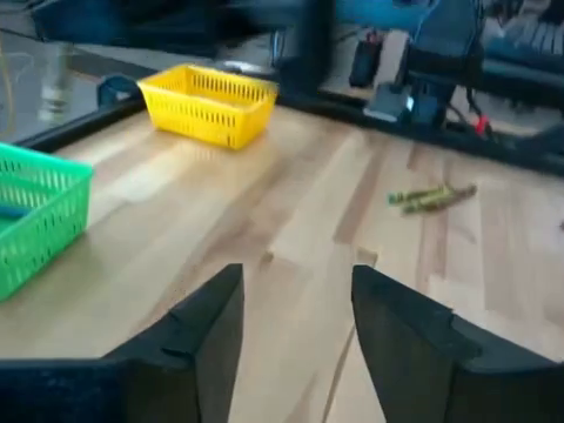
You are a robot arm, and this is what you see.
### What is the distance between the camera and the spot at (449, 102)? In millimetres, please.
547

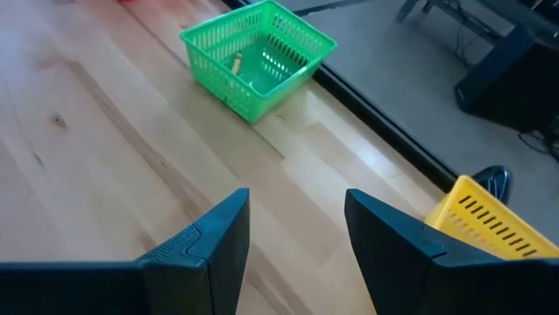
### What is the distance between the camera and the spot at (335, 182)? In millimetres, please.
299

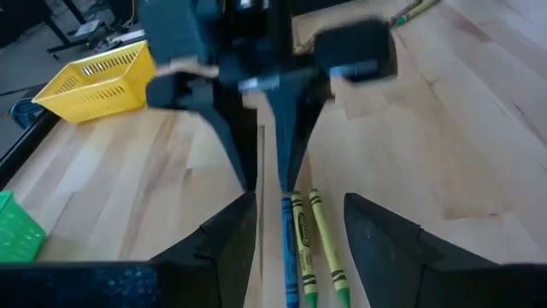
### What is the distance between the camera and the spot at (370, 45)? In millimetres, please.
136

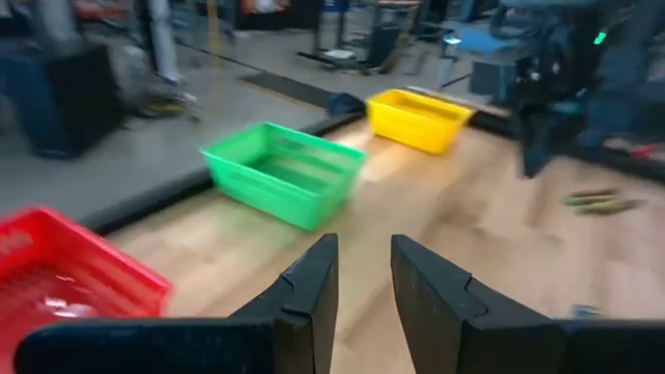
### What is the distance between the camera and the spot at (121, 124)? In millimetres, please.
2340

